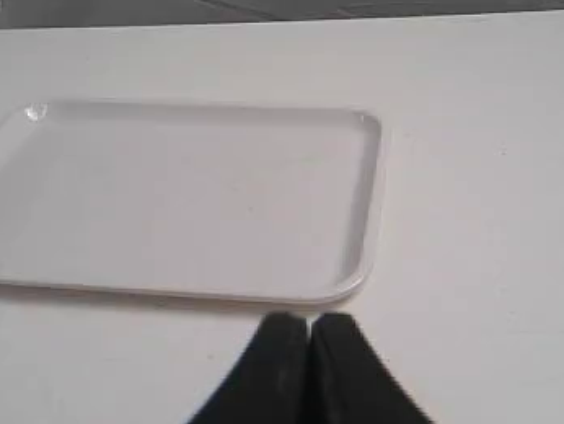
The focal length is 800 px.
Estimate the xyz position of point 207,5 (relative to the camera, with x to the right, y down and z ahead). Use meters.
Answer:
(-0.076, -0.210, 0.816)

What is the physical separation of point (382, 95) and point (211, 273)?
227 millimetres

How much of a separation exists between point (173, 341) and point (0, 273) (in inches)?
4.53

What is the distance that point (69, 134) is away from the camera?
55.9cm

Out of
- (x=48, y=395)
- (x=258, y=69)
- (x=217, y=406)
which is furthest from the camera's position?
(x=258, y=69)

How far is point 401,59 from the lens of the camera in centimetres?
63.4

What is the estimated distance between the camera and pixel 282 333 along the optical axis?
0.108 meters

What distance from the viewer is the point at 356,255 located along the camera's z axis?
434 millimetres

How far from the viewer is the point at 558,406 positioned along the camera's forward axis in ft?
1.130

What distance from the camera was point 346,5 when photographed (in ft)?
2.640

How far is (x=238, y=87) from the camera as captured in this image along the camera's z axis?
608 millimetres

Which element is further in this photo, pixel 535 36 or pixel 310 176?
pixel 535 36

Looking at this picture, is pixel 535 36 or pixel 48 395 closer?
pixel 48 395

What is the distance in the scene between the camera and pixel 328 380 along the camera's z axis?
0.310 feet

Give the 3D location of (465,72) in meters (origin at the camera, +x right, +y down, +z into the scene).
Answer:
(0.140, -0.107, 0.610)

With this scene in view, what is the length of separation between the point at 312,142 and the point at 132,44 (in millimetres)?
232

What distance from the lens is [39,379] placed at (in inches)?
14.69

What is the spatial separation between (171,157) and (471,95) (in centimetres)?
22.2

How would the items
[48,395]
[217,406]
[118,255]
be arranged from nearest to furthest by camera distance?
[217,406] < [48,395] < [118,255]

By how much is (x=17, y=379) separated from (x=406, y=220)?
221mm

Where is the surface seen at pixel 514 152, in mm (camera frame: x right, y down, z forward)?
(149, -38, 512)

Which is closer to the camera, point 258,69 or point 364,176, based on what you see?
point 364,176

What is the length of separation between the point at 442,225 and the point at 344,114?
136 mm
